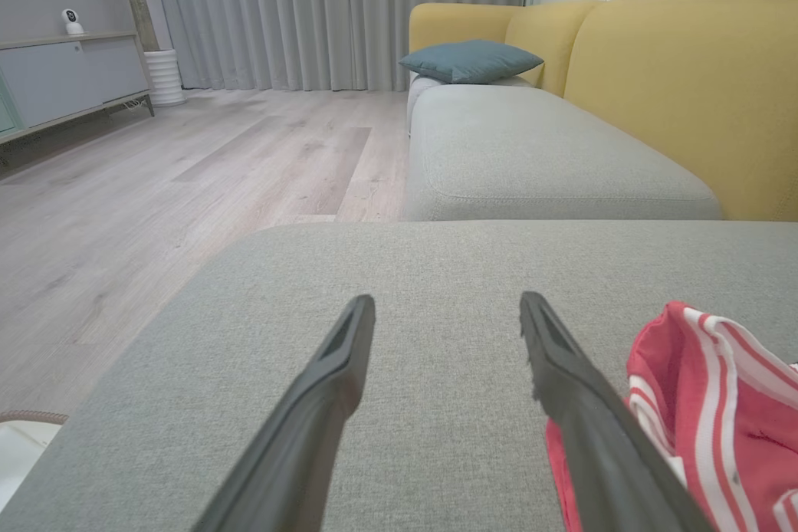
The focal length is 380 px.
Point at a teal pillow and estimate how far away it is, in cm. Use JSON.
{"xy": [470, 60], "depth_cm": 153.4}
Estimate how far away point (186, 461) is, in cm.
20.5
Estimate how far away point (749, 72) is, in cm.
64.5
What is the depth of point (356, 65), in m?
3.318
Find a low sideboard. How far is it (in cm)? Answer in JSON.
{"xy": [46, 80], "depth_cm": 163.2}
